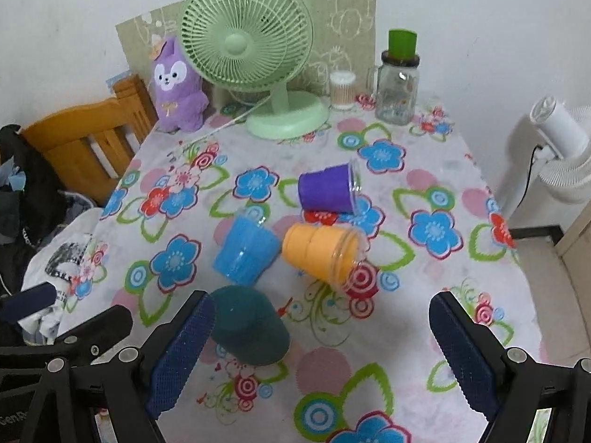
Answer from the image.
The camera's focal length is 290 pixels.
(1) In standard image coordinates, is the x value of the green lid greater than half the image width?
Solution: yes
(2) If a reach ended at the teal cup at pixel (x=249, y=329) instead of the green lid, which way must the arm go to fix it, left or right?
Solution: right
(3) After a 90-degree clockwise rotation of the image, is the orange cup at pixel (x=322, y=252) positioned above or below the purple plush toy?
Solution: below
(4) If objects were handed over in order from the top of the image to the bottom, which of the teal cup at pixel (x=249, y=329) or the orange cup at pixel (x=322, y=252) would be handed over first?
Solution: the orange cup
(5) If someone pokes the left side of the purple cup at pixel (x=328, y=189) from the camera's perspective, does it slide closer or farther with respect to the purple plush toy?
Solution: farther
